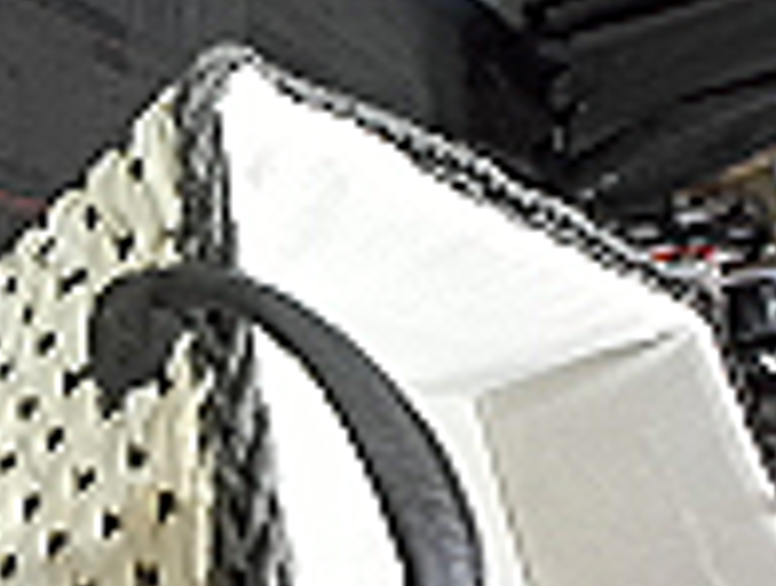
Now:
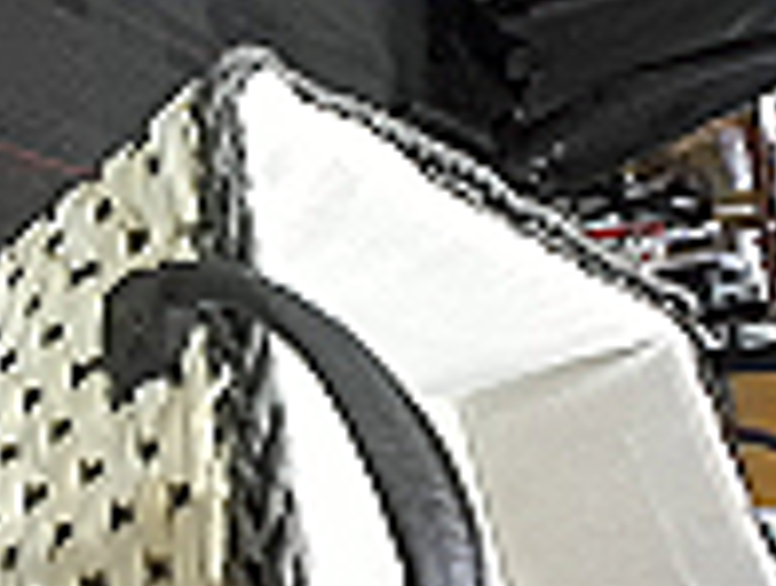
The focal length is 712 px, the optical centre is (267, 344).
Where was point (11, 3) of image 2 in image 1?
[54, 65]
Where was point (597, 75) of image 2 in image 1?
[646, 103]
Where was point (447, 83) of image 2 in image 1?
[488, 113]
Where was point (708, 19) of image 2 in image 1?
[763, 44]
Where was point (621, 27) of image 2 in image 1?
[670, 54]
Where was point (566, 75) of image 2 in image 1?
[613, 104]
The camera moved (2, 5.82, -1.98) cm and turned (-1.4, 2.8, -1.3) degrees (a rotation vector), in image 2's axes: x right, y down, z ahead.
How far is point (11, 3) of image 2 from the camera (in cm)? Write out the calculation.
In image 1: (54, 65)
Lens distortion: small
With the camera's turn undone = (54, 65) rotated by (1.4, -2.8, 1.3) degrees = (20, 35)
Disparity in y = 35 - 3 = 32 px
Pixels from centre = 35 - 344 = -309 px
Depth = (focal length * move down - pixels from centre * move ahead) / disparity = (712 * 5.82 - (-309) * (-1.98)) / 32 = (4143.84 - 611.82) / 32 = 3532.02 / 32 = 110.4 cm
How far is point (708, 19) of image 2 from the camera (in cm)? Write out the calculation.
In image 1: (763, 44)
Lens distortion: small
With the camera's turn undone = (763, 44) rotated by (1.4, -2.8, 1.3) degrees = (724, 44)
Disparity in y = 44 - 19 = 25 px
Pixels from centre = 44 - 344 = -300 px
Depth = (focal length * move down - pixels from centre * move ahead) / disparity = (712 * 5.82 - (-300) * (-1.98)) / 25 = (4143.84 - 594) / 25 = 3549.84 / 25 = 142.0 cm
